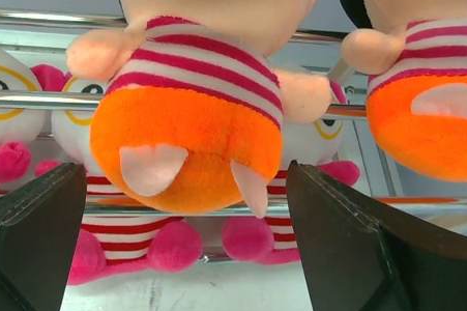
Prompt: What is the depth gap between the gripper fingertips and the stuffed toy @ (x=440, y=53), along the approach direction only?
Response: about 62 mm

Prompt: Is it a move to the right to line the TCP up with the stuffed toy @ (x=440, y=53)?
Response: yep

